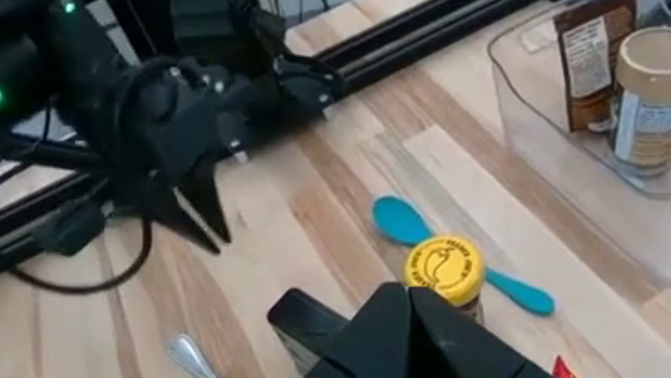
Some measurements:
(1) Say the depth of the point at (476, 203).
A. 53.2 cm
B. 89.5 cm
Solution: A.
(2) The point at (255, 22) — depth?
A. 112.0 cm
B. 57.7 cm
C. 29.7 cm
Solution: B.
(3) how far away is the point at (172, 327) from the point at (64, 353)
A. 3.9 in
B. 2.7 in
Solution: A.
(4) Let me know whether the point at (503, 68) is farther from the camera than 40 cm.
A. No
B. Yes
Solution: B.
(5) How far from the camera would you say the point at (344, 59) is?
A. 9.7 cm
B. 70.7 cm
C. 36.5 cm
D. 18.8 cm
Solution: B.
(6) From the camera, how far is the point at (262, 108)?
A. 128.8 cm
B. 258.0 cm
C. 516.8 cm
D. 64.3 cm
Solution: D.
